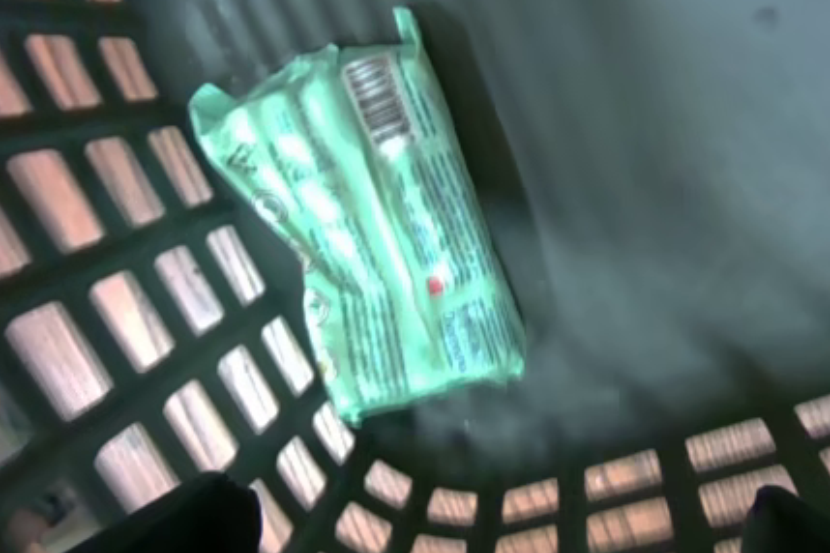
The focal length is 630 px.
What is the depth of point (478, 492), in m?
0.23
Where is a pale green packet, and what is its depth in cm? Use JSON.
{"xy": [333, 149], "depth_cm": 18.9}
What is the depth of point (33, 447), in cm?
13.4
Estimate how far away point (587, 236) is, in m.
0.21
